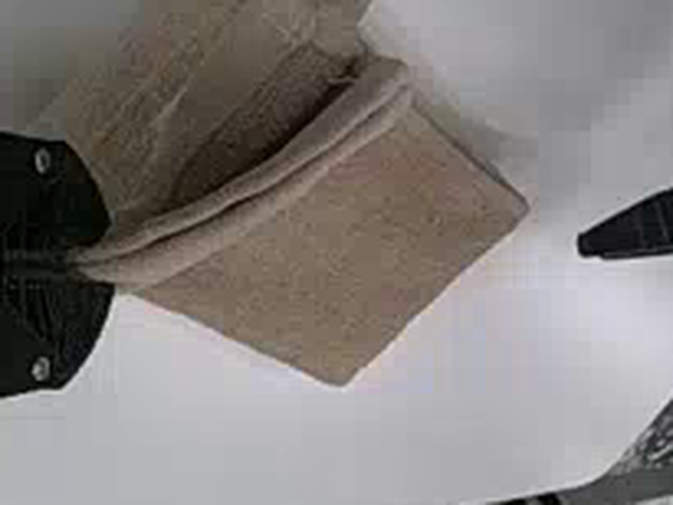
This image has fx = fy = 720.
<question>What depth does the camera see the point at (x=494, y=168) at? (in mm)</question>
<answer>430</answer>
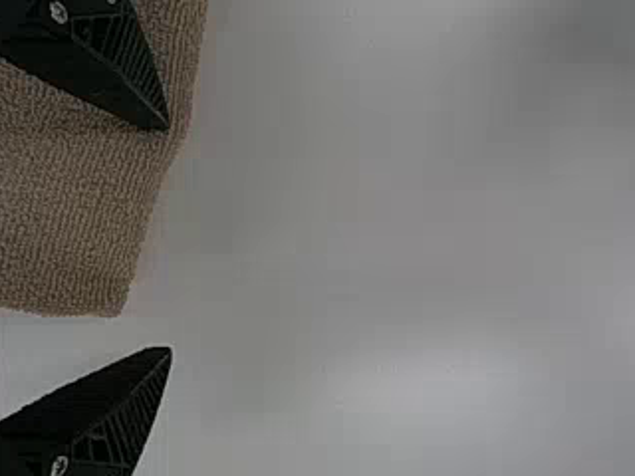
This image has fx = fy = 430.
<question>What depth does the camera see the point at (x=294, y=123) at? (in mm)</question>
<answer>210</answer>
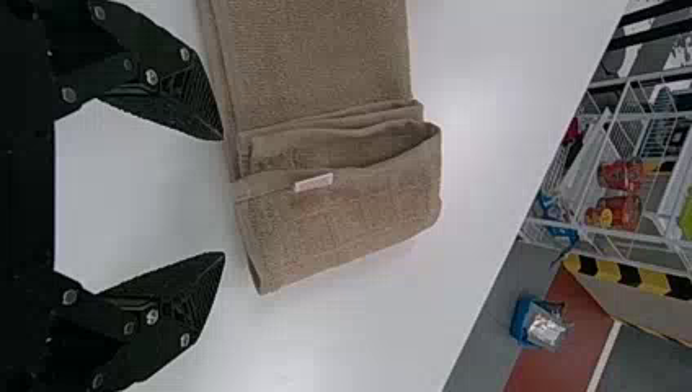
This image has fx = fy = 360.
<question>What depth does the camera see the point at (x=503, y=314) at? (in mm)</question>
<answer>1789</answer>
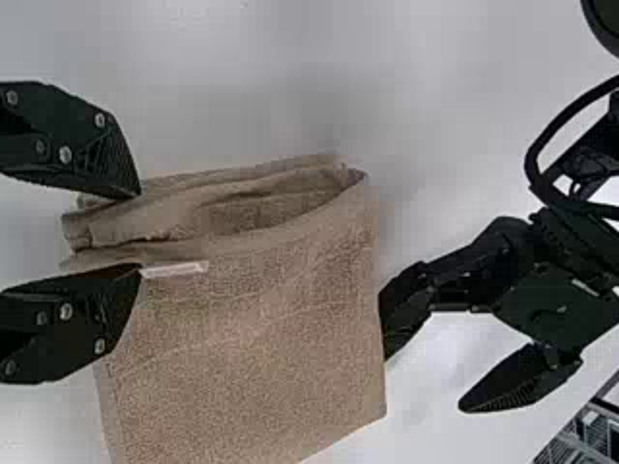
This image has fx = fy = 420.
<question>What depth does the camera see the point at (x=387, y=434) at? (in mm)</question>
<answer>380</answer>
